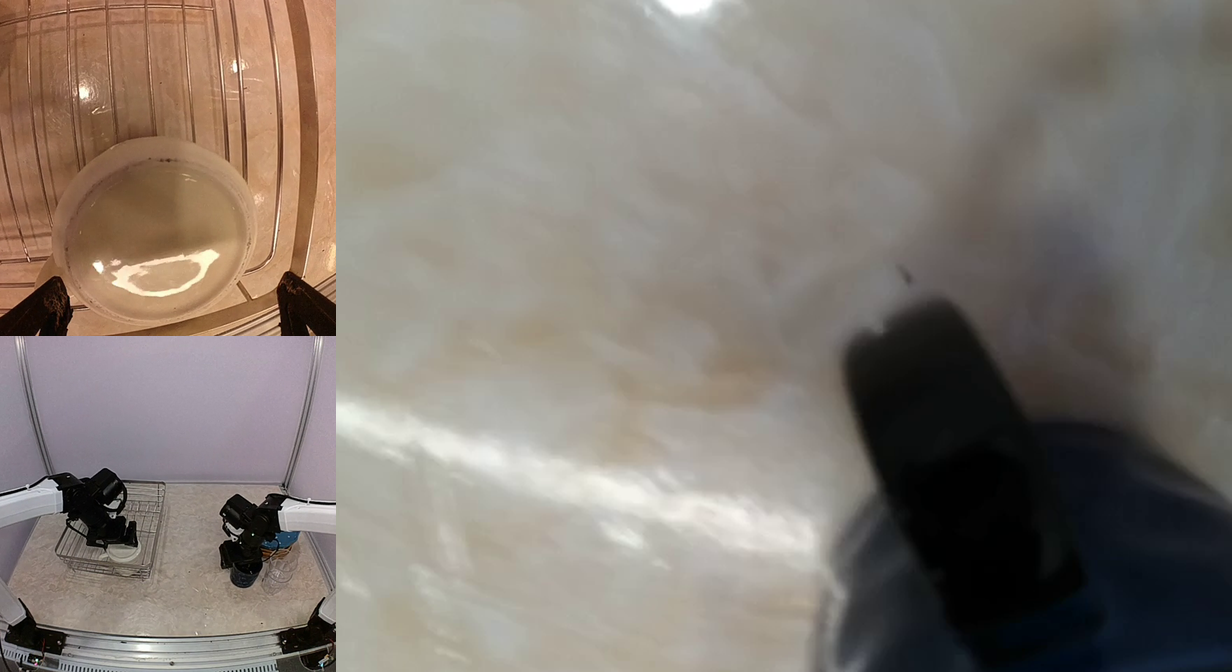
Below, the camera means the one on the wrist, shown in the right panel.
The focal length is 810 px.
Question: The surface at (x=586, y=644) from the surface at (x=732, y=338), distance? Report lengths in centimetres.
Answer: 7.8

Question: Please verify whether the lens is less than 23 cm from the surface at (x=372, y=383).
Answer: Yes.

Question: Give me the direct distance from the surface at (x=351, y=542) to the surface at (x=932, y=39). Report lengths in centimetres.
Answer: 16.1

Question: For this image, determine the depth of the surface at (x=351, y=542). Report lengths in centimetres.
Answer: 16.6

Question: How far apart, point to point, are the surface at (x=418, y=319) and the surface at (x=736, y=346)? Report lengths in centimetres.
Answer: 6.4

